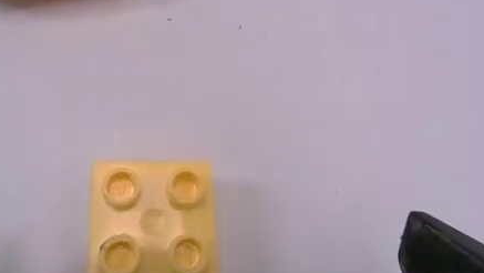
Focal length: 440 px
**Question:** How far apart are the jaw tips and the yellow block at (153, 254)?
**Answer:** 0.013 metres

